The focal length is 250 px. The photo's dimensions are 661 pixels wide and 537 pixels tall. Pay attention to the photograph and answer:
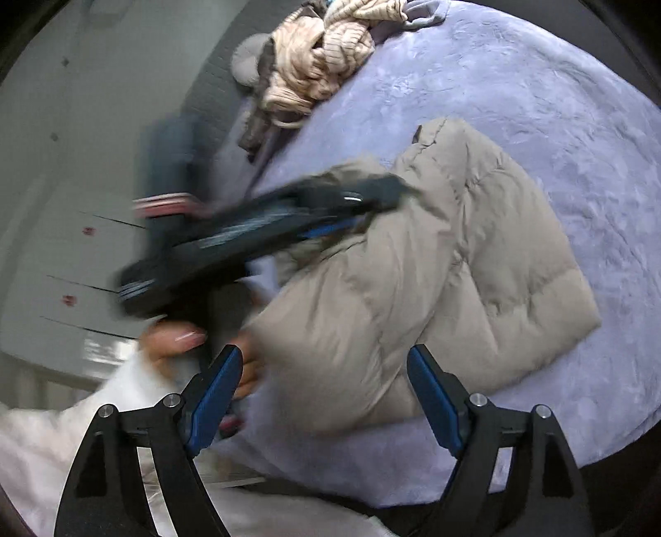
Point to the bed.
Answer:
(578, 123)

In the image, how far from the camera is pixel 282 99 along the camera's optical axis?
0.542m

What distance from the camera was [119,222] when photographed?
1.541 m

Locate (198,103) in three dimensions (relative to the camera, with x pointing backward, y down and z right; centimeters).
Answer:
(-121.0, -116.4, -82.3)

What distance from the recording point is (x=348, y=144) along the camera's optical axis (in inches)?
16.77

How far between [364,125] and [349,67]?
9.02 inches

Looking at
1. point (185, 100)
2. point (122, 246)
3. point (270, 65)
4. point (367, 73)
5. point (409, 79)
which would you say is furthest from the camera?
point (122, 246)

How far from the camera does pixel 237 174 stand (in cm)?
92.1

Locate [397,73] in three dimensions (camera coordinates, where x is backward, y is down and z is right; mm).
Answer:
(-329, -371, 131)

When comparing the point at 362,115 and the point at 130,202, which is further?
the point at 130,202

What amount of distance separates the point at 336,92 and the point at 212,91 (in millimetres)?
1240

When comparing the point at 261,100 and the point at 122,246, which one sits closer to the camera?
the point at 261,100

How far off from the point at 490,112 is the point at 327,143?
33.9 centimetres

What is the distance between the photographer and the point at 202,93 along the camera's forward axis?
116.0 centimetres

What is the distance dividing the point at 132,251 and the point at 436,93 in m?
2.176

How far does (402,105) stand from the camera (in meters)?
0.340

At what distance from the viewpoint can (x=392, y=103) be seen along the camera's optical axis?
0.357m

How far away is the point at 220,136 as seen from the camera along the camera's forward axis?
1477 millimetres
